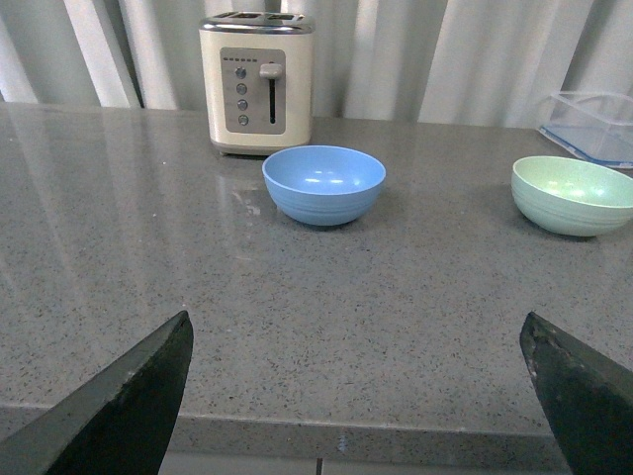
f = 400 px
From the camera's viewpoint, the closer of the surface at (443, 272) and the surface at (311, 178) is the surface at (443, 272).
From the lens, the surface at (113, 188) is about 0.50 metres away.
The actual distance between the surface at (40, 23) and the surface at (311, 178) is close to 0.66 metres.
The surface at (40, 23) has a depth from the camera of 0.74 metres.
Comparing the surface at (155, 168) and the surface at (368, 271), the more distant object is the surface at (155, 168).
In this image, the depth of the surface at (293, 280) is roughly 0.35 metres.
